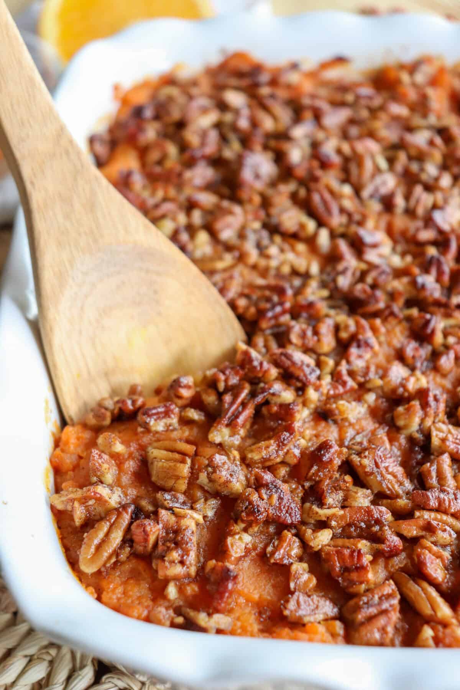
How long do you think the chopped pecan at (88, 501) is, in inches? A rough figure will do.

1 inch

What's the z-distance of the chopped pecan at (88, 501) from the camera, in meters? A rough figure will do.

0.33 meters

